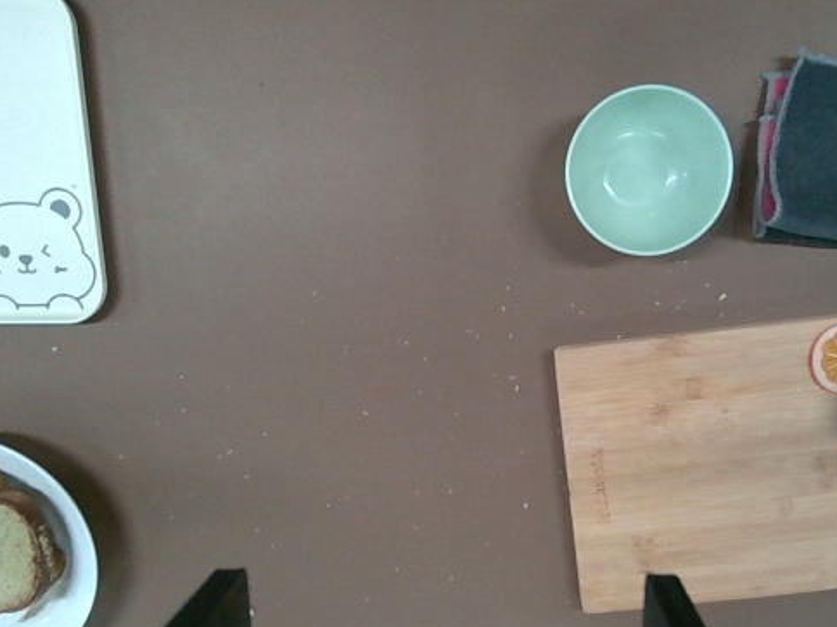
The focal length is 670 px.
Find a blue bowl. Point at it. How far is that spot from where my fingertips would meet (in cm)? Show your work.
Where the fingertips would meet: pixel (452, 590), depth: about 16.4 cm
Blue bowl: pixel (649, 161), depth: about 51.8 cm
Ahead = object depth - fingertip depth = 51.8 - 16.4 = 35.4 cm
Right of the fingertips: about 12.9 cm
Down from the fingertips: about -20.4 cm
Distance = sqrt(ahead^2 + right^2 + down^2) = sqrt(35.4^2 + 12.9^2 + (-20.4)^2) = 42.8 cm
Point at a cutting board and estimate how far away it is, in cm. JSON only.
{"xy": [706, 463], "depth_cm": 55.9}
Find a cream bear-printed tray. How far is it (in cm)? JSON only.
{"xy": [21, 261], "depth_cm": 56.2}
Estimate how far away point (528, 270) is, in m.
0.55
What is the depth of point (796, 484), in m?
0.56
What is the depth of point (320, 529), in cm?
59.7
